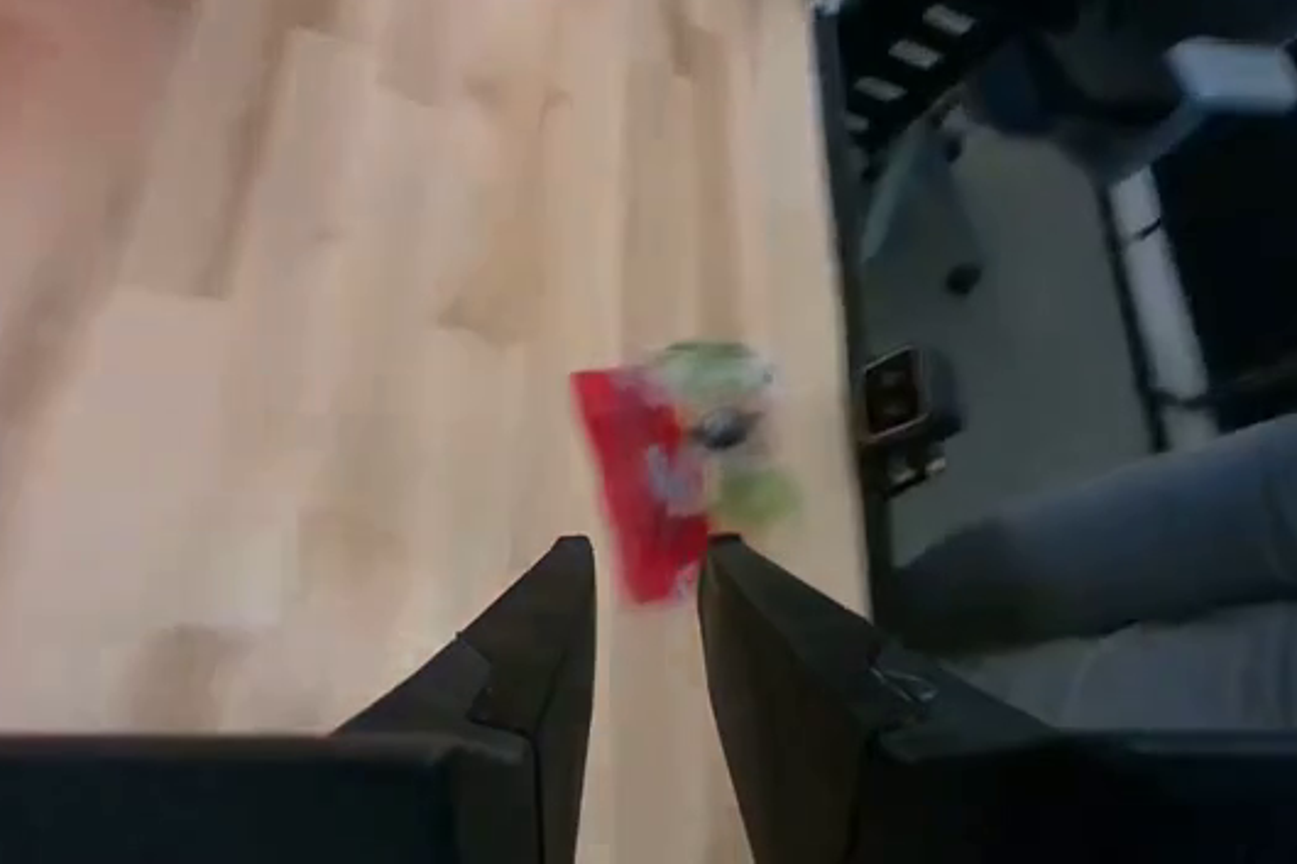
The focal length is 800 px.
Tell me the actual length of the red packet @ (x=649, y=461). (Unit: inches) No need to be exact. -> ~4 in
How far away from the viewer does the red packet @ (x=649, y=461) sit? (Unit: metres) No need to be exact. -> ~0.38 m
